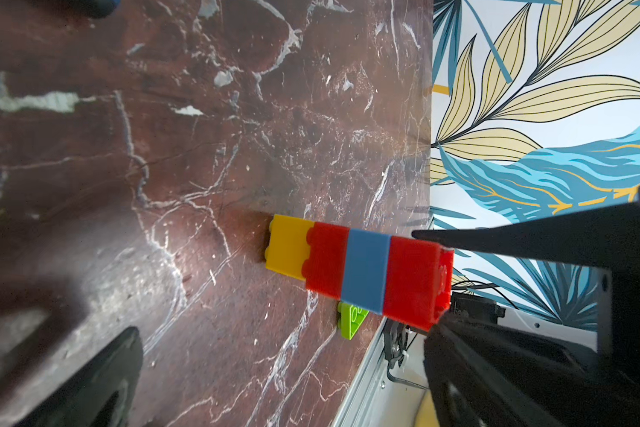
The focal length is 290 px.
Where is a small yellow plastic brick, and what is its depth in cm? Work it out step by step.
Pixel: (288, 249)
Opposite edges: (283, 274), (293, 217)
Size in the image = √((293 - 283)² + (274 - 217)²) = 58 px
Physical size ≈ 3.2 cm
Distance = focal length · physical size / size in the image = 290 · 3.2 / 58 = 16.0 cm
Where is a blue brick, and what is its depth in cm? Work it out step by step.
Pixel: (368, 245)
Opposite edges: (344, 269), (386, 273)
Size in the image = √((386 - 344)² + (273 - 269)²) = 42 px
Physical size ≈ 1.9 cm
Distance = focal length · physical size / size in the image = 290 · 1.9 / 42 = 13.1 cm
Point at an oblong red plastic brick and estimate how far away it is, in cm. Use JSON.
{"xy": [322, 268], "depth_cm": 14.3}
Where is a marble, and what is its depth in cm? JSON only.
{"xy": [92, 156], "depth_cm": 10.2}
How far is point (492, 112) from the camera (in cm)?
61.8
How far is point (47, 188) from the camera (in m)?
0.092
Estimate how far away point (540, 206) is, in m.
0.608
